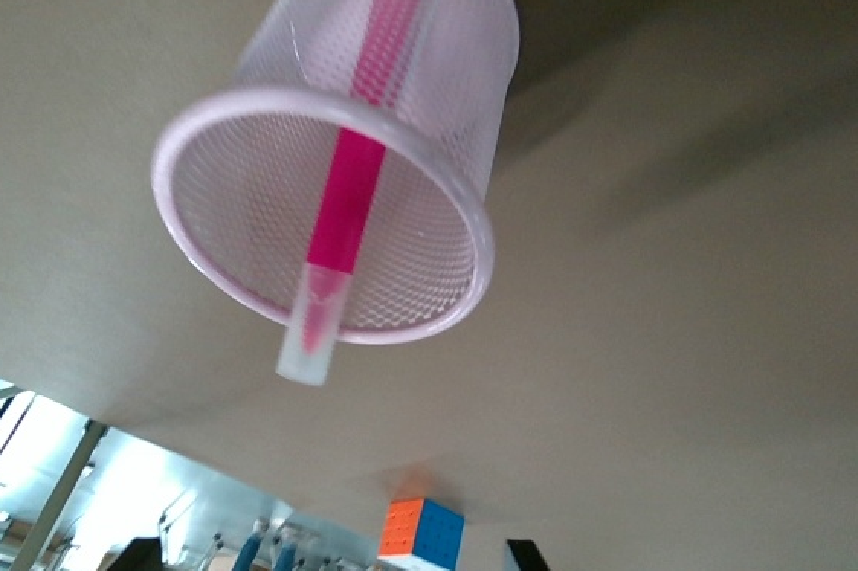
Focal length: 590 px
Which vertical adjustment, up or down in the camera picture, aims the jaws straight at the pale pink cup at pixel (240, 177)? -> The gripper should go up.
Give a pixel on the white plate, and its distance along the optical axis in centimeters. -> I'd need a view that shows the white plate, and this one doesn't.
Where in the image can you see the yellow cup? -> I can't answer that: there isn't a yellow cup in the photo.
